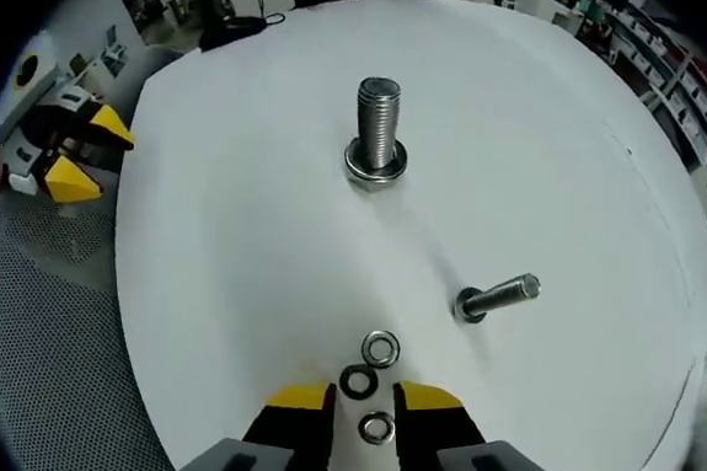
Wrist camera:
(1) Teleop here, how wide is the washer at pixel <357, 369> so I can set the jaws, in centimetres?
Solution: 1.9 centimetres
(2) Range to the washer at pixel <357, 369>, in centimetres?
Solution: 12.5 centimetres
